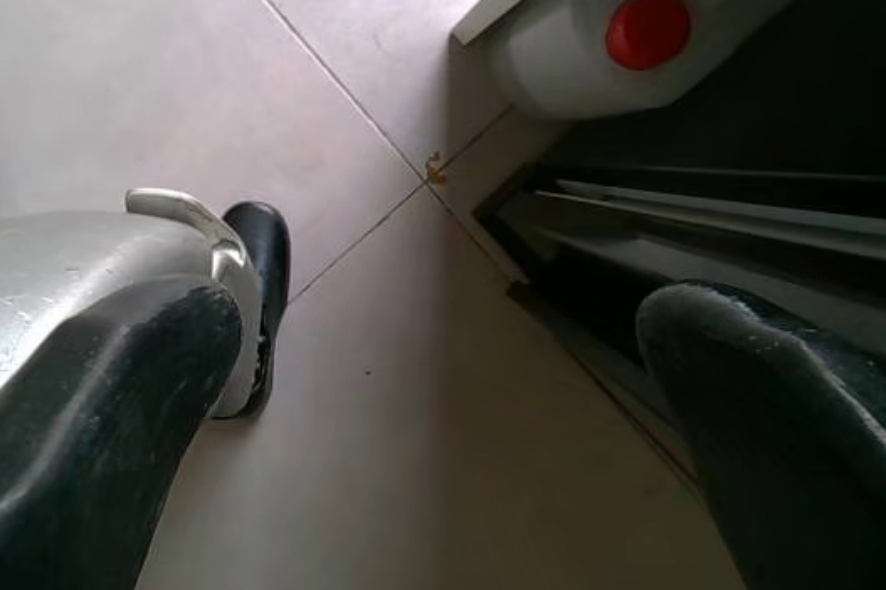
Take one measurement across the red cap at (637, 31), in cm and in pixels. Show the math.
True span ≈ 4.7 cm
Edge pixels: (606, 31), (690, 31)
Span in the image = 690 - 606 = 84 px
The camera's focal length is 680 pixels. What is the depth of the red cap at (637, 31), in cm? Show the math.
Distance = focal length * true span / span in the image = 680 * 4.7 / 84 = 38.0 cm
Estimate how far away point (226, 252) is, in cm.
34.6
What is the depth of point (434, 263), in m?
0.643
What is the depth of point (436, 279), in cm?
64.5
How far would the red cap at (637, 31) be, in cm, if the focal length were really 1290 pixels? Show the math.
Distance = focal length * true span / span in the image = 1290 * 4.7 / 84 = 72.2 cm
